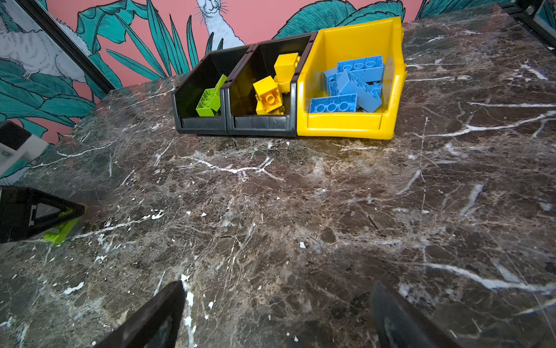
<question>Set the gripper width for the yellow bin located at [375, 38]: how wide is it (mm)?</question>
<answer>122 mm</answer>
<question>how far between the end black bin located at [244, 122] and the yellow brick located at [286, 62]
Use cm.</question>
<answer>13.6 cm</answer>
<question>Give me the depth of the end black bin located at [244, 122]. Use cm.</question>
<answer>30.8 cm</answer>
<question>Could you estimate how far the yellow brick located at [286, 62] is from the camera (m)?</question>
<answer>0.346 m</answer>
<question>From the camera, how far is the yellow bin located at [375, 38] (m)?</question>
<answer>0.301 m</answer>
